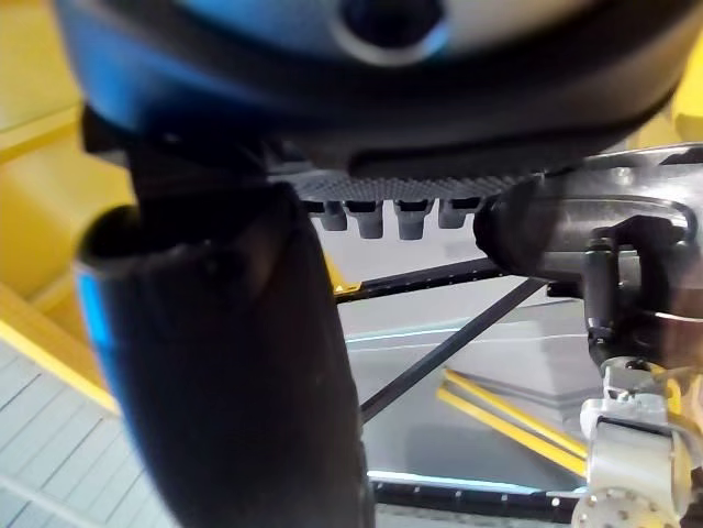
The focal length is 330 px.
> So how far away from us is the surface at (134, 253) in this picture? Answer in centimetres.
4.9
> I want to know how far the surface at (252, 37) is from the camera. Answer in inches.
1.7
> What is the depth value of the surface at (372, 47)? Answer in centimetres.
4.6
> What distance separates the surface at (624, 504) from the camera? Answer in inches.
7.2
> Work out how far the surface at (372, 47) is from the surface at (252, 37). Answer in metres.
0.016
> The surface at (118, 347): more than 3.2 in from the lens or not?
No.
